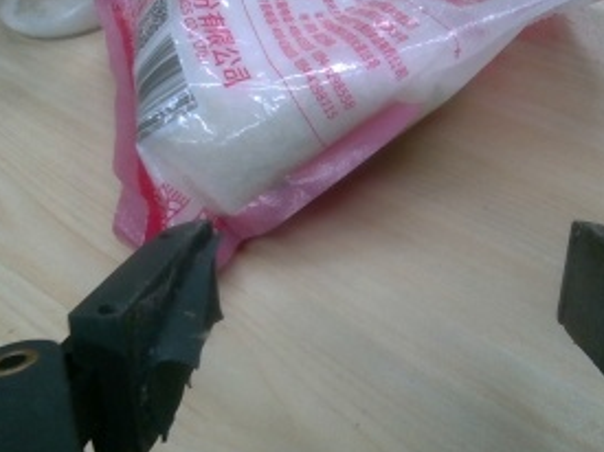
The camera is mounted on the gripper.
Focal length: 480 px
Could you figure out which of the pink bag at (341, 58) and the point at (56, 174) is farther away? The point at (56, 174).
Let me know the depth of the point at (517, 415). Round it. Approx. 5in.
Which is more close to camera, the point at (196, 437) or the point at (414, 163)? The point at (196, 437).
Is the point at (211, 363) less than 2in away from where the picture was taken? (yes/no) No.
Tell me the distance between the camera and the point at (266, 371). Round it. Approx. 5in.
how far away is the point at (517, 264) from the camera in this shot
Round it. Approx. 5in.
